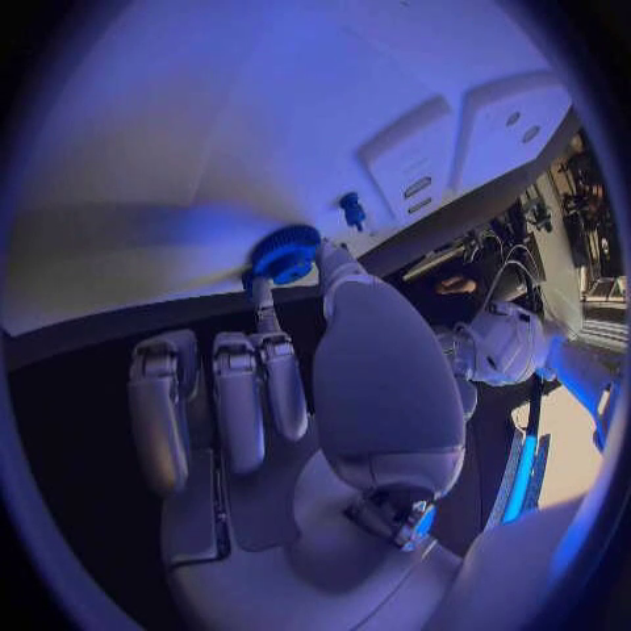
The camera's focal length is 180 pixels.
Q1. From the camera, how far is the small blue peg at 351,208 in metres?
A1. 0.111 metres

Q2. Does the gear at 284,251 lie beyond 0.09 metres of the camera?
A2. yes

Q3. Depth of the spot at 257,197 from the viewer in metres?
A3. 0.082 metres

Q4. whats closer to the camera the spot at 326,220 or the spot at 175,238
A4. the spot at 175,238

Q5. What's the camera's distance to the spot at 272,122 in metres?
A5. 0.048 metres

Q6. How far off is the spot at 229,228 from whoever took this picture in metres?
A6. 0.092 metres

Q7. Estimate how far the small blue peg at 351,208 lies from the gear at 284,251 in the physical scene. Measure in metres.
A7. 0.053 metres

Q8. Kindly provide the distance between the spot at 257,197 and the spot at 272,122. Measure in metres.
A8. 0.037 metres

